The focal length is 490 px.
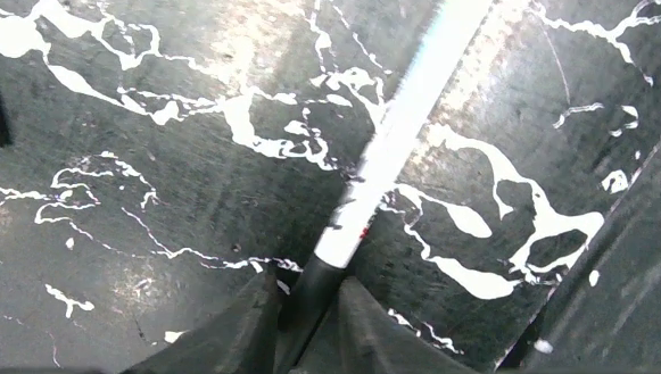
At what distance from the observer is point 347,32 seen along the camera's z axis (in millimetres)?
135

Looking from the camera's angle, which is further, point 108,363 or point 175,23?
point 108,363

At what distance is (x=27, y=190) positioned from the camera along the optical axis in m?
0.144

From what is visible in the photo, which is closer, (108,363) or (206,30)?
(206,30)

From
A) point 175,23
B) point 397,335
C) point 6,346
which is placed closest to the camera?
point 397,335

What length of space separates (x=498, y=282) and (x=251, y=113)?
0.089 meters

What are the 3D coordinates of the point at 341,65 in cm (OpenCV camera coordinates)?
(0.3, -3.3, 13.7)

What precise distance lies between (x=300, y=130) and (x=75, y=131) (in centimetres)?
6.5

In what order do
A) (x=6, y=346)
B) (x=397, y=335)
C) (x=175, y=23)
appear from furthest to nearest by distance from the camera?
(x=6, y=346) → (x=175, y=23) → (x=397, y=335)

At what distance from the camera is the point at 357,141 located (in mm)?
141

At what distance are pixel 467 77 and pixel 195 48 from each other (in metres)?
0.074

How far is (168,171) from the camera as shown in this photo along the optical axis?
5.62 inches

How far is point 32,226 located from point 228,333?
0.091 meters

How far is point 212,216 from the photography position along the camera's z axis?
0.477 ft

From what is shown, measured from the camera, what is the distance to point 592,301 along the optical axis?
0.151 meters

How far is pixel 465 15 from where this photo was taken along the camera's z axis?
134 mm

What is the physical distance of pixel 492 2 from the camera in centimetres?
13.3

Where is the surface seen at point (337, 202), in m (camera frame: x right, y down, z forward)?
(0.002, 0.005, 0.144)

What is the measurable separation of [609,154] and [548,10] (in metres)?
0.043

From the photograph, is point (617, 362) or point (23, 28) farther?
point (617, 362)

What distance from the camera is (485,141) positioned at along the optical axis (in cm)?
14.1

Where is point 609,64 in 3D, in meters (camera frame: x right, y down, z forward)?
(0.075, -0.033, 0.136)

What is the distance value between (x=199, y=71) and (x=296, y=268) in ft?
0.208
